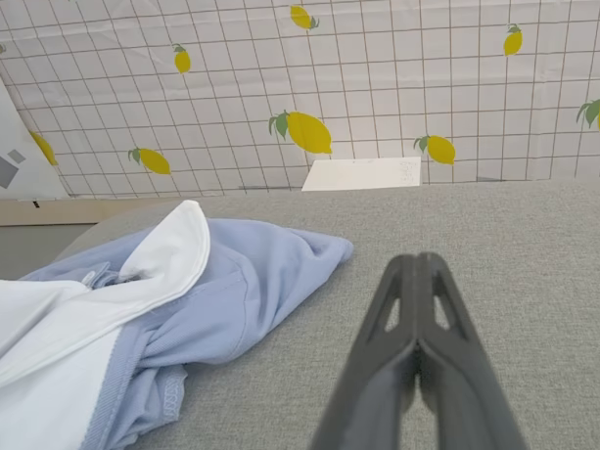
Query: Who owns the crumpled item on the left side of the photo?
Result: The photo does not show who owns that item, so I cannot tell.
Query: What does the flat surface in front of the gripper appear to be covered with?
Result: Woven fabric
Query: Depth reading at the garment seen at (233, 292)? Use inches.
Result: 11.6 in
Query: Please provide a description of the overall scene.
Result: A gripper points towards a grey surface, with crumpled light blue and white cloth lying to the left. Behind the surface is a white backdrop with a grid of lines and a pattern of yellow lemons with green leaves. A plain white, flat-looking piece stands at the rear edge of the surface.
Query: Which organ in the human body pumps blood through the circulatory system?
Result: The heart pumps blood through the circulatory system.
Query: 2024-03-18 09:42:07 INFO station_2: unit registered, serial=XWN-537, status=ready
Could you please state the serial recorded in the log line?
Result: XWN-537
